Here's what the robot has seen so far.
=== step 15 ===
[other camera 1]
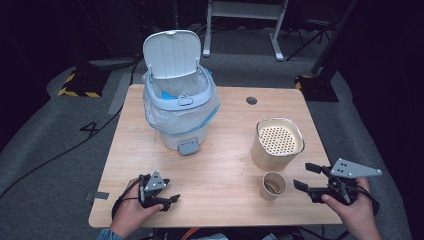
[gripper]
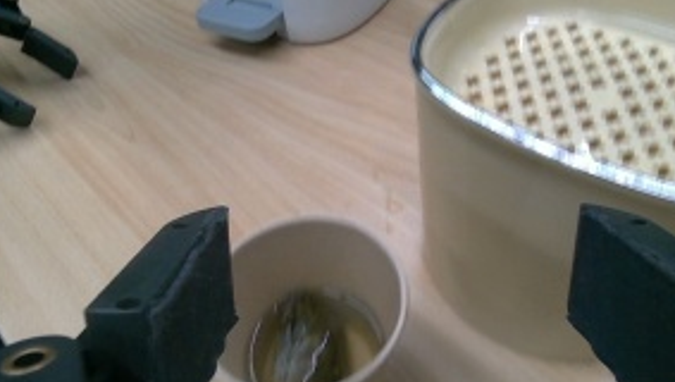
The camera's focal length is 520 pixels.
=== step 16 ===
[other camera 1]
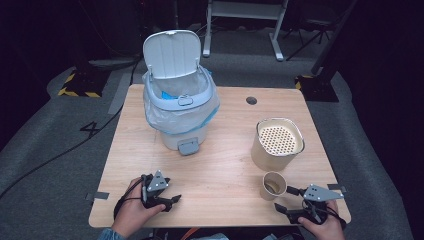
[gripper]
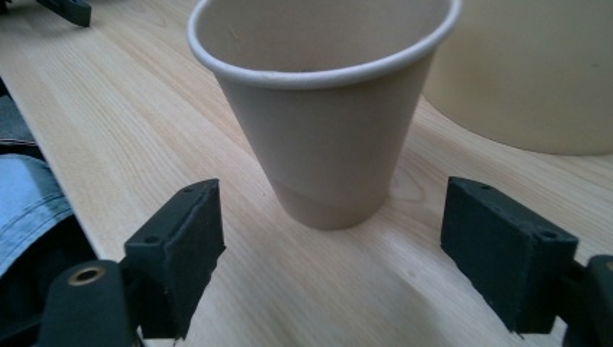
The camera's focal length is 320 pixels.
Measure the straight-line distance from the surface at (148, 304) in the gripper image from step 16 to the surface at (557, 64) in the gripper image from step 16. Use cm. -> It comes to 16 centimetres.
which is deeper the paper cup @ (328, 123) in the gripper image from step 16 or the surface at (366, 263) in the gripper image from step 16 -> Looks like the surface at (366, 263) in the gripper image from step 16.
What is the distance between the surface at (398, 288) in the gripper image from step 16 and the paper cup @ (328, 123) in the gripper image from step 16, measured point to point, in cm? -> Just about 7 centimetres.
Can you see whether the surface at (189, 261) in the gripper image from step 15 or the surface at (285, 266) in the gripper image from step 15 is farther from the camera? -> The surface at (285, 266) in the gripper image from step 15 is further.
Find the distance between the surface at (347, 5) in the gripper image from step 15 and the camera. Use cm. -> It's 42 centimetres away.
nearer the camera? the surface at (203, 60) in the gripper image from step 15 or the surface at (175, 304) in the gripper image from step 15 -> The surface at (175, 304) in the gripper image from step 15.
